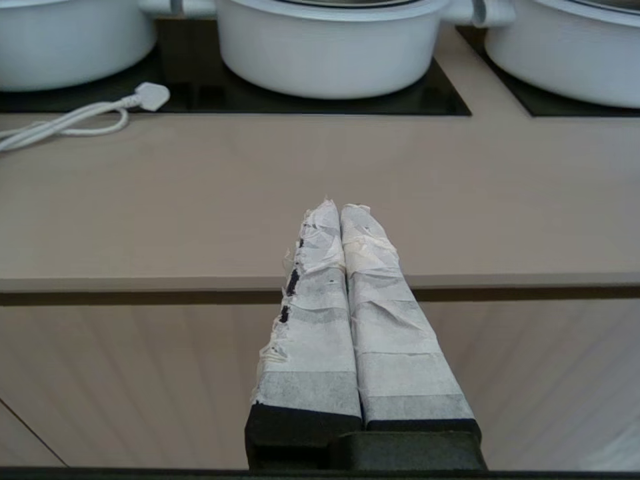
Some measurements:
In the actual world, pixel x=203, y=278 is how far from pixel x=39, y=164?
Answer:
Around 25.1 centimeters.
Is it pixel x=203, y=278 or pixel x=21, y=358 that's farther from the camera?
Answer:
It would be pixel x=21, y=358.
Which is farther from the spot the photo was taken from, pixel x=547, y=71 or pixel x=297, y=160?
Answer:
I think pixel x=547, y=71.
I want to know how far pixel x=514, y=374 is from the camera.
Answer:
Roughly 49.7 centimeters.
